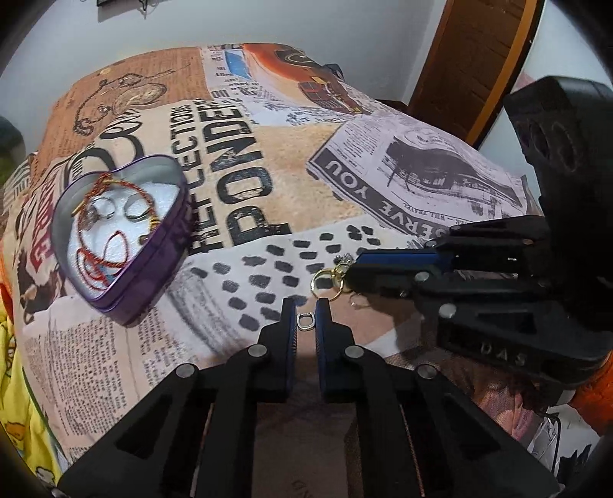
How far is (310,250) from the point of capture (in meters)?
0.154

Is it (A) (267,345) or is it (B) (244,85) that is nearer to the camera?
(A) (267,345)

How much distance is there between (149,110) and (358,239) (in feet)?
0.969

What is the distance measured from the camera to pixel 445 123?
1469 mm

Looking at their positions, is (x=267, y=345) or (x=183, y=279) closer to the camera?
(x=267, y=345)

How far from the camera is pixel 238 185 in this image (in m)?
0.162

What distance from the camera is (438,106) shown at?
4.772 feet

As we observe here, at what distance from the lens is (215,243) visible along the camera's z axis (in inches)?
5.40

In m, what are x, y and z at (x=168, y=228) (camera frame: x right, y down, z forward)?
(-0.072, -0.009, 0.107)

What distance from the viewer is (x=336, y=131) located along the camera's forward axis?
0.213m

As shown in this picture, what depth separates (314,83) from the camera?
0.458 metres

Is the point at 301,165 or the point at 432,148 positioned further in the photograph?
the point at 432,148

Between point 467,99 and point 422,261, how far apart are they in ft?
6.273

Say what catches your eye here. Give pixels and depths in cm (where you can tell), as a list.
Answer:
- gold rings (326,280)
- small silver ring (305,321)
- purple heart-shaped tin (127,245): 9.7 cm
- wooden door (471,61)

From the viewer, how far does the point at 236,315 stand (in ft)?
0.380

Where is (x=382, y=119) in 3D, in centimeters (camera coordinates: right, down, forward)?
(10.4, -17.6, 28.0)

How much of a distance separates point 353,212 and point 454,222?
0.314 ft

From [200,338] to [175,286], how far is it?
3.4 centimetres
